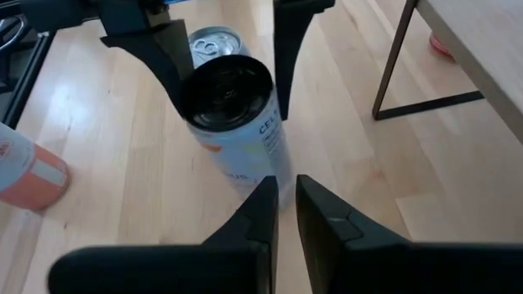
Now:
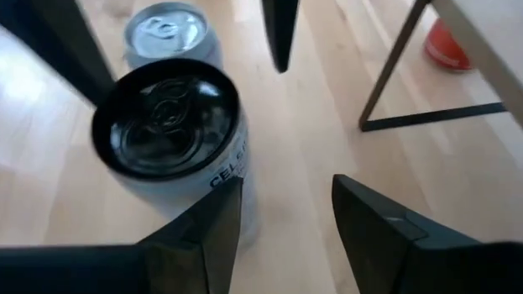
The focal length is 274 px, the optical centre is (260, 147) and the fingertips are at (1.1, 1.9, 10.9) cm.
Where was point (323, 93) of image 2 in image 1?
[340, 89]
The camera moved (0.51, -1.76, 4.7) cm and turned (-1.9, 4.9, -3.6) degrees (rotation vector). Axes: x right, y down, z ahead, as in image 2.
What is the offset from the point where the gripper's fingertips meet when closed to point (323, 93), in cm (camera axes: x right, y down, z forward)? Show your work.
Same point in image 1: (340, 89)
Lens distortion: small
With the camera's turn undone = (340, 89) rotated by (1.9, -4.9, 3.6) degrees = (319, 85)
Parallax in y = 85 - 93 = -8 px, too small to triangulate
Depth by eye ≈ 29.5 cm
Right of the camera = (x - centre x) · depth / focal length = (323 - 260) · 29.5 / 274 = 6.8 cm
Down from the camera = (y - centre y) · depth / focal length = (93 - 147) · 29.5 / 274 = -5.8 cm
From the fingertips = (right, down, depth) - fingertips = (6.8, -5.8, 29.5) - (1.1, 1.9, 10.9) = (5.7, -7.7, 18.6) cm
Would the fingertips close on that exact spot? no
